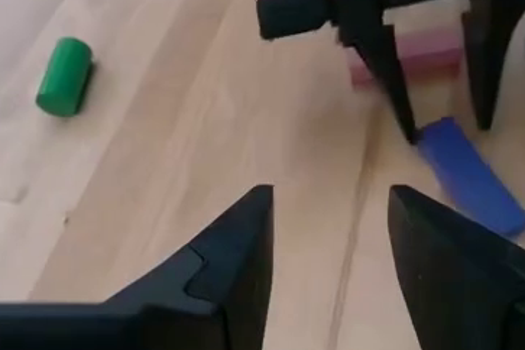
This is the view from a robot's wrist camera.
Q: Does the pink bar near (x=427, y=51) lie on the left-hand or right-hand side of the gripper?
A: right
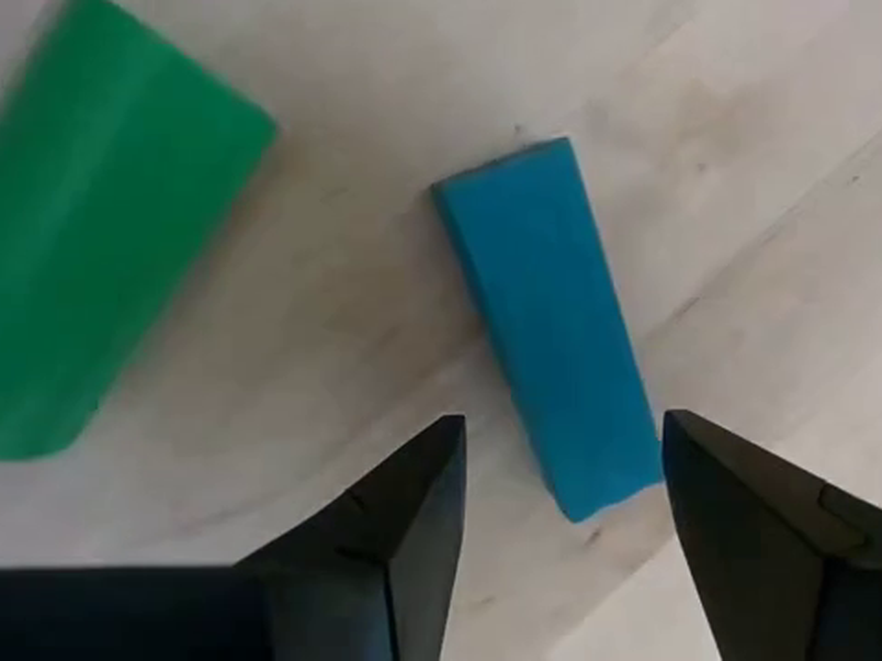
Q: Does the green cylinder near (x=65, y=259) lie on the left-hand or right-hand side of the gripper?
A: left
